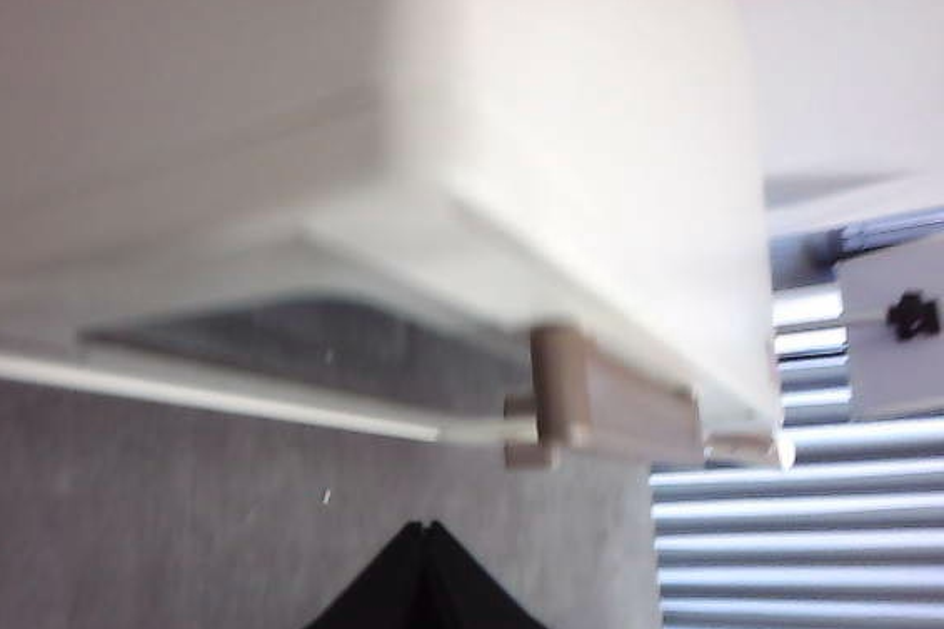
Move the end effector until it points at the beige handle at (611, 407) — how far in each direction, sideways and vertical?
Right 1.8 inches / up 0.1 inches.
Please estimate how far the beige handle at (611, 407) lies ahead of the gripper tips along its pointing axis.
2.8 inches.
